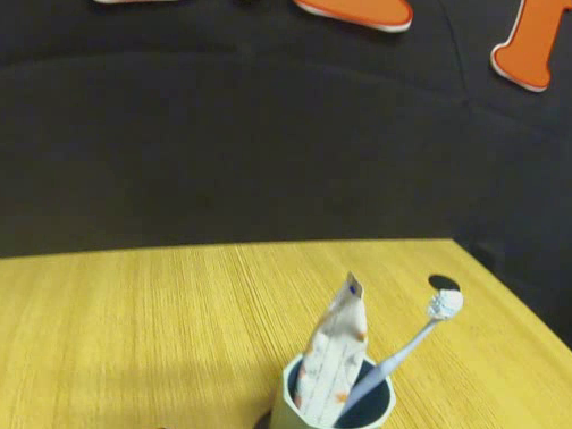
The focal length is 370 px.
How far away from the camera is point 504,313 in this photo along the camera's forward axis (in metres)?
0.558

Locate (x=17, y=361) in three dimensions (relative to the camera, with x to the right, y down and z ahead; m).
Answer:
(-0.336, 0.187, 0.324)

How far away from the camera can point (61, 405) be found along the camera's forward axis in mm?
285

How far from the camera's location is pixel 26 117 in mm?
385

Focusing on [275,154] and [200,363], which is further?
[275,154]

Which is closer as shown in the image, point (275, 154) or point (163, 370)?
point (163, 370)

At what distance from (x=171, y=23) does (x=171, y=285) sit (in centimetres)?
42.9

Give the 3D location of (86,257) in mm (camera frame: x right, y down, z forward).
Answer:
(-344, 70, 559)

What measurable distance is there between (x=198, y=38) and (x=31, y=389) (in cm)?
52.0

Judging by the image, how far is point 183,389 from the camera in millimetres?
345

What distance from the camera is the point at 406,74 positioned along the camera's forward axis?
510mm

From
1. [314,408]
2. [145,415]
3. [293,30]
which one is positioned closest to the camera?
[314,408]

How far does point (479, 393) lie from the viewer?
0.370 metres

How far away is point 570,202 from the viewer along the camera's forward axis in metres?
0.804

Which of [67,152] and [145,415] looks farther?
[67,152]

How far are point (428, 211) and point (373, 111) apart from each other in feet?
0.889

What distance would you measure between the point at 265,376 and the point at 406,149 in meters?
0.457

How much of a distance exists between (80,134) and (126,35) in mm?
164

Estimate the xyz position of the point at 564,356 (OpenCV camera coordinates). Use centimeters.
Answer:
(50.4, 24.6, 45.6)

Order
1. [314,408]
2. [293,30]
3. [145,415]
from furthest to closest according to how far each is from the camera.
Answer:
[293,30] → [145,415] → [314,408]

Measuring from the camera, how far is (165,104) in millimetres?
445

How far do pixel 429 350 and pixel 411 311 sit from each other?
0.341 feet

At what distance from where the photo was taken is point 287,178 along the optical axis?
57.2cm
